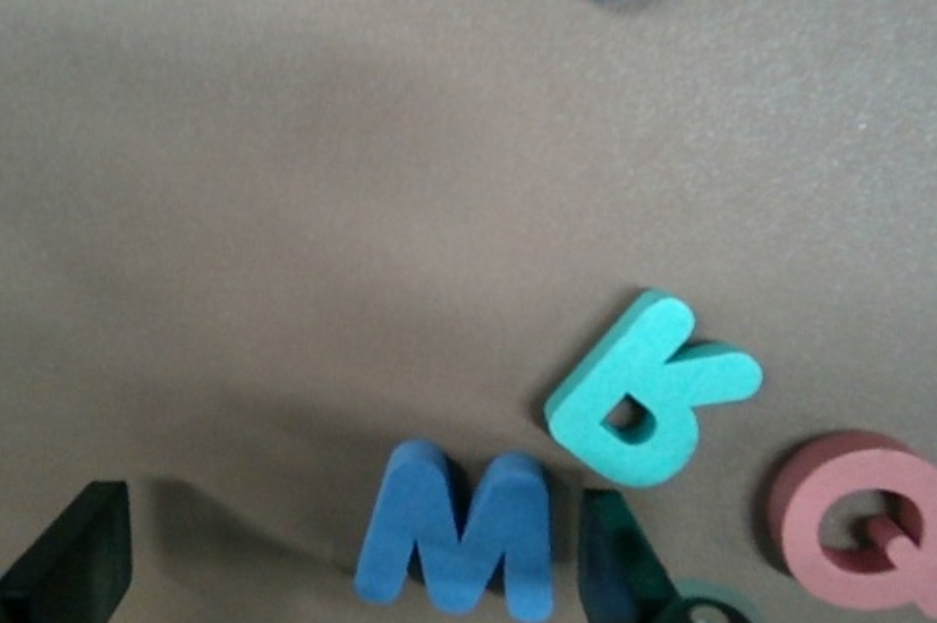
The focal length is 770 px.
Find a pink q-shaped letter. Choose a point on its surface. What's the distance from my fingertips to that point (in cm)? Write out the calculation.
Where the fingertips would meet: at (356, 525), depth: about 16.4 cm
Pink q-shaped letter: at (900, 572), depth: about 13.9 cm
Forward = object depth - fingertip depth = 13.9 - 16.4 = -2.5 cm
Right of the fingertips: about 10.2 cm
Down from the fingertips: about 0.0 cm
Straight-line distance = sqrt(forward^2 + right^2 + down^2) = sqrt((-2.5)^2 + 10.2^2 + 0.0^2) = 10.5 cm
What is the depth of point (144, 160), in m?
0.14
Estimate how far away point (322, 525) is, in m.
0.15
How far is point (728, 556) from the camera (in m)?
0.15
